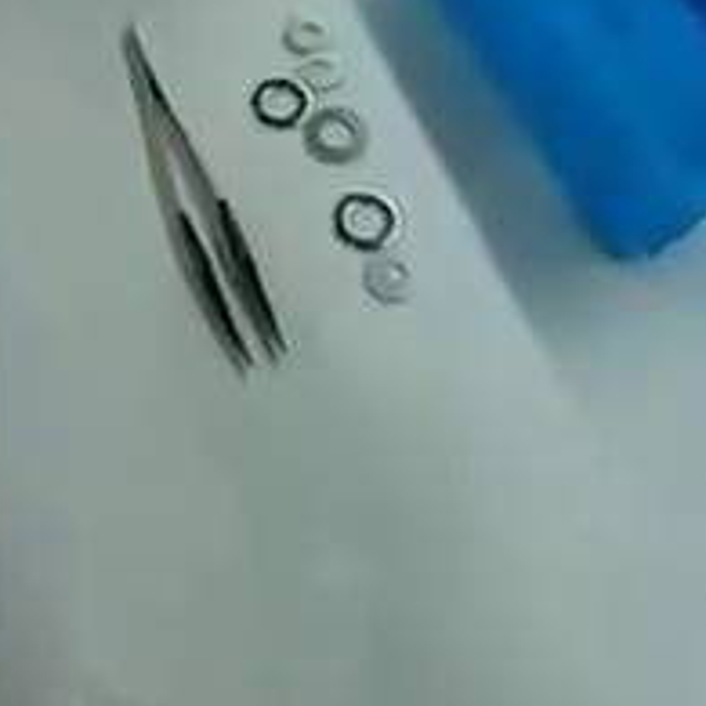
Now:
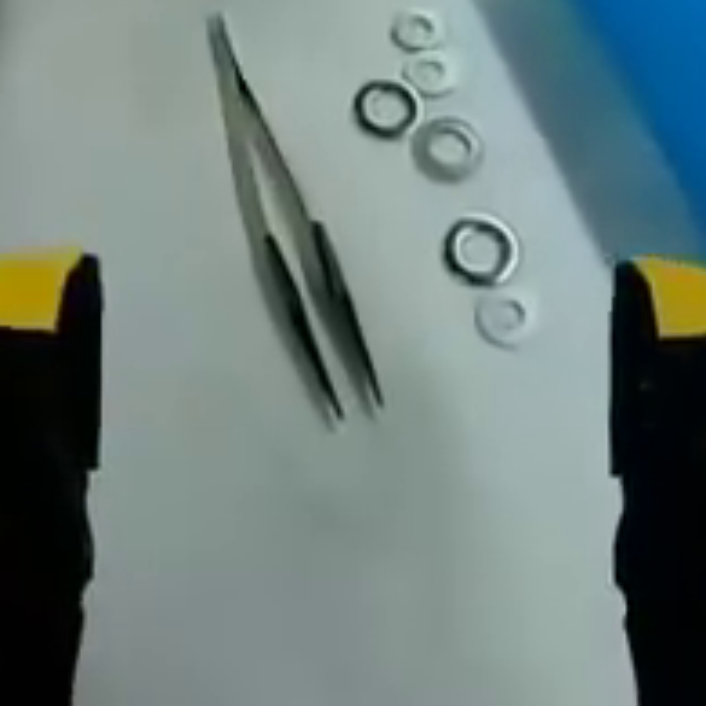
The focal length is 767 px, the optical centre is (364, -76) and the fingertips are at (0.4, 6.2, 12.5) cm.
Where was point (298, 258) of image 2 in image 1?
[208, 232]
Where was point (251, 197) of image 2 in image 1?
[165, 180]
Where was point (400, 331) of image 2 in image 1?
[298, 291]
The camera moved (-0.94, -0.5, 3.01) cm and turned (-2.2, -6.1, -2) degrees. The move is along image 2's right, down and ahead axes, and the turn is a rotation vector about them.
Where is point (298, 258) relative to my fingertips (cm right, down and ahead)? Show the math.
Match in image 1: (208, 232)
Lens distortion: large, but it mostly cancels out here
With the camera's turn undone = (208, 232) rotated by (2.2, 6.1, 2) degrees = (283, 190)
Parallax in y = 190 - 258 = -68 px
Pixels from centre = 190 - (-76) = 266 px
Depth = (focal length * move down - pixels from centre * move ahead) / parallax = (767 * (-0.5) - 266 * 3.01) / (-68) = (-383.5 - 800.66) / (-68) = -1184.16 / (-68) = 17.4 cm
Right of the camera ~ -1.6 cm
Down from the camera ~ 8.2 cm
Offset = (right, down, depth) - fingertips = (-1.6, 8.2, 17.4) - (0.4, 6.2, 12.5) = (-2.0, 2.0, 4.9) cm
Would the fingertips close on that exact spot? no
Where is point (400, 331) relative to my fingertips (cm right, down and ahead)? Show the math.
Match in image 1: (298, 291)
Lens distortion: too large to triangulate
Depth by eye ~ 16.2 cm
Right of the camera ~ 0.8 cm
Down from the camera ~ 9.6 cm
Offset = (right, down, depth) - fingertips = (0.8, 9.6, 16.2) - (0.4, 6.2, 12.5) = (0.4, 3.4, 3.7) cm
Would the fingertips close on that exact spot? no
